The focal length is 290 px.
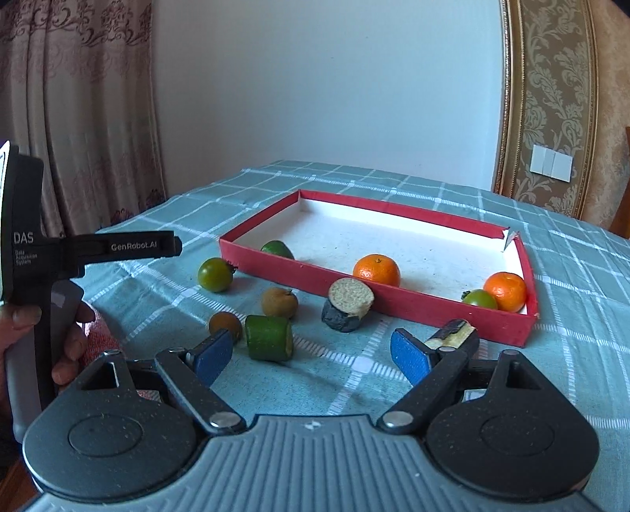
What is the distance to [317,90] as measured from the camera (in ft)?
2.728

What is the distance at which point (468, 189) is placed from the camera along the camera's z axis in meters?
0.607

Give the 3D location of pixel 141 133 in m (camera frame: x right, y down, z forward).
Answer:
(-0.671, -0.508, 0.944)

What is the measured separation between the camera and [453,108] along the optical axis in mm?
744

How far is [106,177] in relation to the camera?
33.36 inches

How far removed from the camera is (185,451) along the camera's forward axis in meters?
0.044

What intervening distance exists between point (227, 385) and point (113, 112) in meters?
1.062

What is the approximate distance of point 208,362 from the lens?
10.0 cm

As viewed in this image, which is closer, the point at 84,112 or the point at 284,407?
the point at 284,407

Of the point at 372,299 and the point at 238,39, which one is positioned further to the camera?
the point at 238,39

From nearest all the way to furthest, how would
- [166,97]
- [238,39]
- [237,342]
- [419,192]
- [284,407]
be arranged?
[284,407], [237,342], [419,192], [238,39], [166,97]

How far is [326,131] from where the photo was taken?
0.891 meters

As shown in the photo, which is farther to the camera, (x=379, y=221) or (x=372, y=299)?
(x=379, y=221)

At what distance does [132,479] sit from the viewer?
3.3 cm

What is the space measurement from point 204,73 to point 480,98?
3.101 ft

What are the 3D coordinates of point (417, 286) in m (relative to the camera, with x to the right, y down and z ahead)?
(0.106, 0.024, 0.282)

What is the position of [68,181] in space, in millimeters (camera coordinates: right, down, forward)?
(-689, -231, 602)

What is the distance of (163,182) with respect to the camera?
1.080 meters

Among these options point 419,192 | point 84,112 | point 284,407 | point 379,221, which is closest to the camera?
point 284,407

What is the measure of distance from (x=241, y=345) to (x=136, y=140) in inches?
43.50

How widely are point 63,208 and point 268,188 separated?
623 mm

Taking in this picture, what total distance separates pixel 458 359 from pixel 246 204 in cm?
45.2
